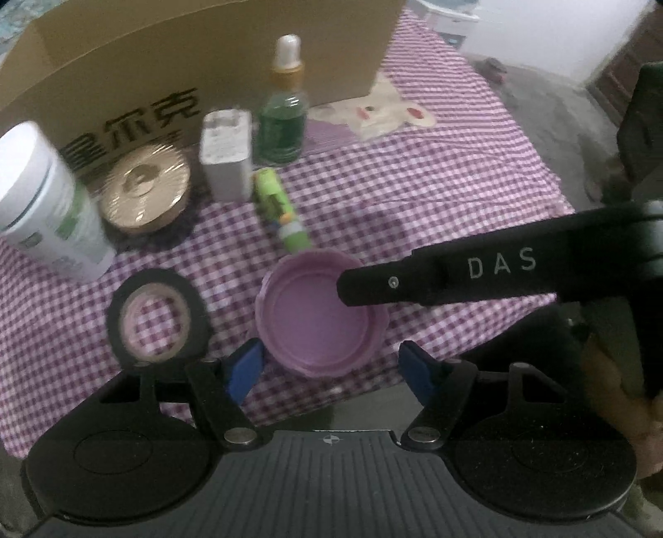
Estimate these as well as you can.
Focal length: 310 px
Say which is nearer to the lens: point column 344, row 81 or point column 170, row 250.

Point column 170, row 250

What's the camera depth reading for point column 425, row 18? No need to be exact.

72 cm

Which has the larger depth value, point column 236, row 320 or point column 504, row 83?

Point column 504, row 83

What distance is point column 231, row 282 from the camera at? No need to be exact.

19 cm

